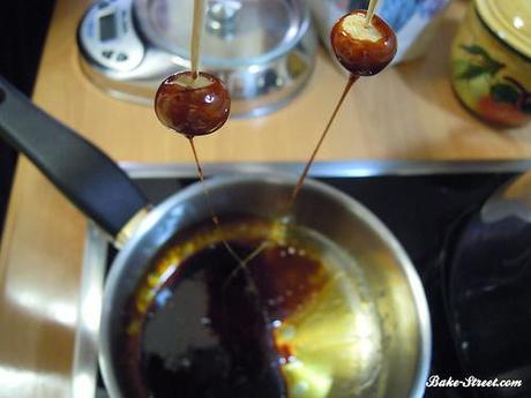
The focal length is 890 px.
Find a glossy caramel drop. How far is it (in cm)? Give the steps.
Location: (193, 103)
Edges: (155, 100), (230, 106)
Size in the image = √((230 − 155)² + (106 − 100)²) = 75 px
True size ≈ 2.4 cm
Distance = focal length × true size / size in the image = 890 × 2.4 / 75 = 28.5 cm
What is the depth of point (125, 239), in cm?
37.5
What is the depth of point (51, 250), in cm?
39.7
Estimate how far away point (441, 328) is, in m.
0.393
